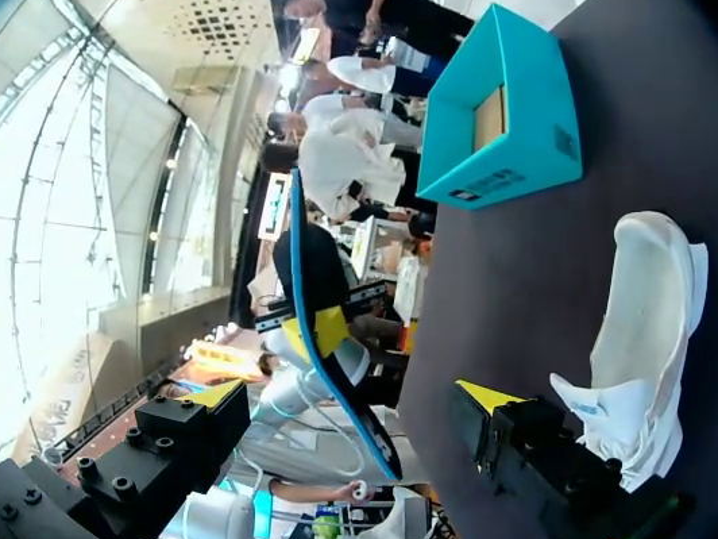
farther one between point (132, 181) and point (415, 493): point (132, 181)
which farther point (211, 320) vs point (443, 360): point (211, 320)
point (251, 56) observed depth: 478 cm
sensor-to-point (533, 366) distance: 34 cm
